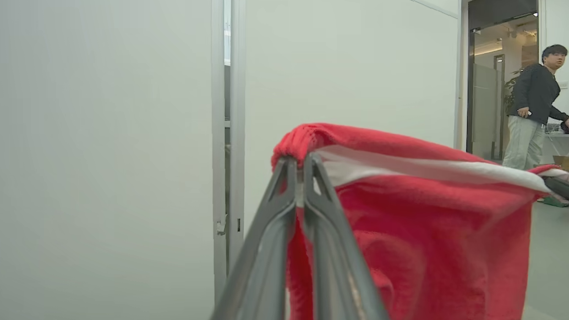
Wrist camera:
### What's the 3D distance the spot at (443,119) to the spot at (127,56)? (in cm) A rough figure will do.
Approx. 115 centimetres

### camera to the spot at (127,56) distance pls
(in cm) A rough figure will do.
Approx. 56 centimetres

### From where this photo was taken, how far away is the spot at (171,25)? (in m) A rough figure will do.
Approx. 0.59 metres

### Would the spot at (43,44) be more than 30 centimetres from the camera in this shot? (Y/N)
Y

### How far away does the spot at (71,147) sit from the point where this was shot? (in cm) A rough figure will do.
Approx. 53 centimetres

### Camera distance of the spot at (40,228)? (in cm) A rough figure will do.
Approx. 52 centimetres

